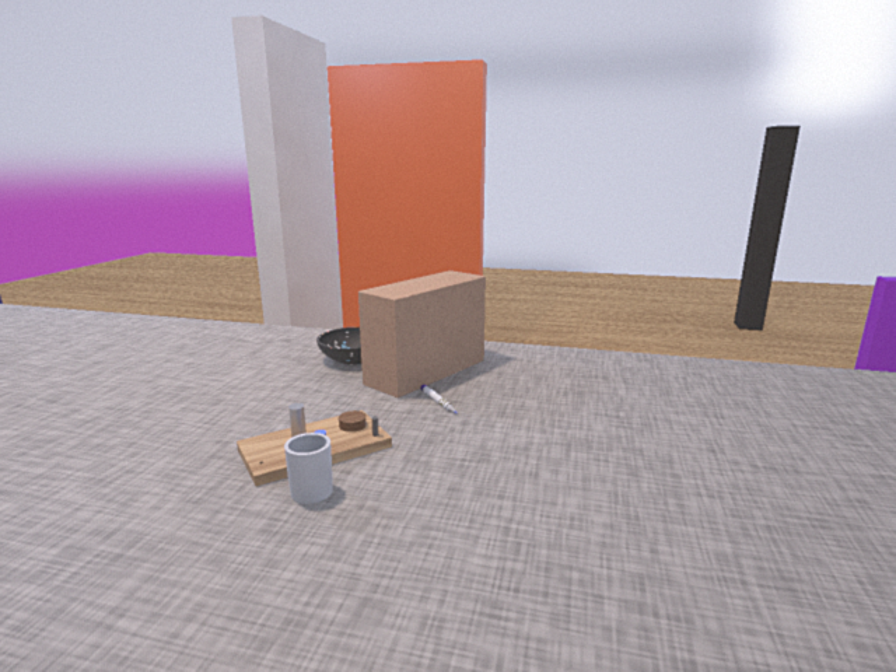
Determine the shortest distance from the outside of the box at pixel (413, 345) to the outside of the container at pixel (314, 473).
Roughly 0.185 meters.
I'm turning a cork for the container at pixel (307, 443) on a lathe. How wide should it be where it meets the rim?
Roughly 0.032 meters.
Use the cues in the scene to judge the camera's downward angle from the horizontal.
Roughly 18°.
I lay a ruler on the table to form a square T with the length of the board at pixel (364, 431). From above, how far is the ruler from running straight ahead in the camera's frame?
Roughly 32°.
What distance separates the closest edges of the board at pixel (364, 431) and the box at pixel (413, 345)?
Roughly 0.064 meters.
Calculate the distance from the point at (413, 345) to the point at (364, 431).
Roughly 0.145 meters.
